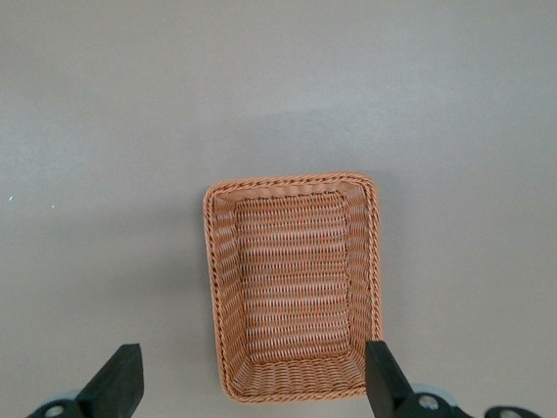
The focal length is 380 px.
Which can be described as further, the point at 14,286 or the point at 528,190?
the point at 14,286

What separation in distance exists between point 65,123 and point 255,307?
0.412m

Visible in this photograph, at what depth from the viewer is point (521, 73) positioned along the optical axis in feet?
1.813

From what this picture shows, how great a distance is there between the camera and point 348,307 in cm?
60.6

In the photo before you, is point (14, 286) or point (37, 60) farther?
point (14, 286)

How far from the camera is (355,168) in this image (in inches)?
22.81

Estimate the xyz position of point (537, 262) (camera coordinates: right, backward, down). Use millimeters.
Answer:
(411, -593, 85)

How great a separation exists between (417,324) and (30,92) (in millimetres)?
706

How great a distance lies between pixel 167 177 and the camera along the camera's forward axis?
0.587 meters

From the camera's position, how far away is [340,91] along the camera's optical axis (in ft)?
1.847

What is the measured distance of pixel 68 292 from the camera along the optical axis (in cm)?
61.8

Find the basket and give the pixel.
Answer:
(213, 288)

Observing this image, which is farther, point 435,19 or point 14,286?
point 14,286

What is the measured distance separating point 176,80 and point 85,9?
0.546 ft

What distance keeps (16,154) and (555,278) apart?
2.863 feet

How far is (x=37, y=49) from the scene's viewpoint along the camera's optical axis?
22.15 inches

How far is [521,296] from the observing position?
1.973 ft

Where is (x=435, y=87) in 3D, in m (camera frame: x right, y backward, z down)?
(0.232, -0.559, -0.180)
